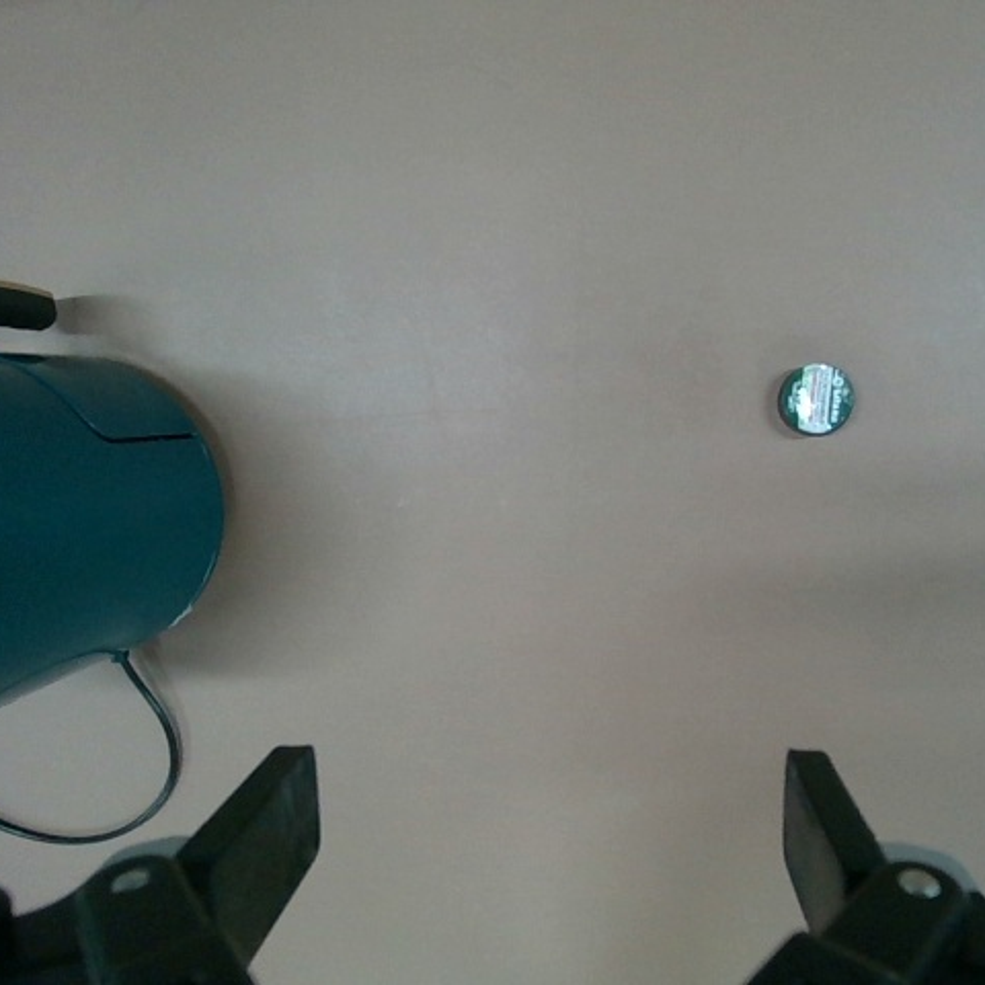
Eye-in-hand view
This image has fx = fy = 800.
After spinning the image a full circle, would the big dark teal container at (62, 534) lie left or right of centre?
left
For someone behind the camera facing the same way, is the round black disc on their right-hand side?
yes
